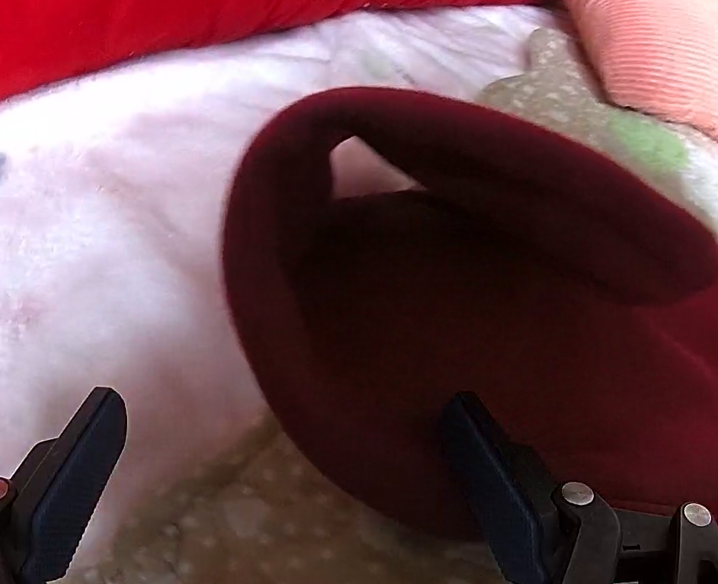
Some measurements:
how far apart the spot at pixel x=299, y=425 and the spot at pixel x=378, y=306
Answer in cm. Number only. 5.5
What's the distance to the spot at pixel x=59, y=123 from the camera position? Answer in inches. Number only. 7.2
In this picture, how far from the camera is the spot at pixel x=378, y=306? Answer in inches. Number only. 5.6
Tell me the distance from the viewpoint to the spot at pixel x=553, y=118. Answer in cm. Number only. 28.7
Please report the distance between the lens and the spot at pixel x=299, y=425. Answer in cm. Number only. 9.5
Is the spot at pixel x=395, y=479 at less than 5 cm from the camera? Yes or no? no
